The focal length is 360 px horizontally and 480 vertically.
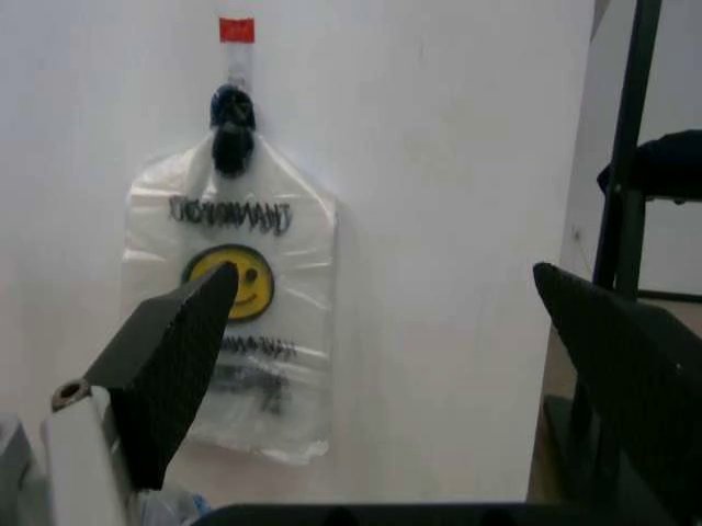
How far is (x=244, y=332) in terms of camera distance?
21.18 inches

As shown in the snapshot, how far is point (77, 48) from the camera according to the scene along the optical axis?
0.502 metres

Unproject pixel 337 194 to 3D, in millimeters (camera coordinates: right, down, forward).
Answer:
(-17, -81, 534)

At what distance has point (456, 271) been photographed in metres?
0.551

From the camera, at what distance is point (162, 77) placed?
0.509m

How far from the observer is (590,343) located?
0.099 metres

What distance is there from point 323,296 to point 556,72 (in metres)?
0.415

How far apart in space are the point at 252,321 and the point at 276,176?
0.546 ft

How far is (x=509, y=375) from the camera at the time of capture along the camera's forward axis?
1.886 ft

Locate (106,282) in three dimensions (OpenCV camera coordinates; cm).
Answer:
(-37.7, 1.8, 54.9)

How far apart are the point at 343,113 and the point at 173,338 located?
0.473m

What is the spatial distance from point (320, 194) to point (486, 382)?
0.349m

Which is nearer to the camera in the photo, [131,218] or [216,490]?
[131,218]

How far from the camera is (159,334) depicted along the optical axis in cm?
7.9

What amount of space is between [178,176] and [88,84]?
0.552ft

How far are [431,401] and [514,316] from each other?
0.167 metres

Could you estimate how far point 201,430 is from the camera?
54.3 cm

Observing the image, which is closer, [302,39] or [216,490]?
[302,39]

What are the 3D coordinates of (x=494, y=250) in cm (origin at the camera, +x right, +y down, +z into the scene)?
(22.4, -1.9, 54.7)

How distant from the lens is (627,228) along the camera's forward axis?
83.2 centimetres
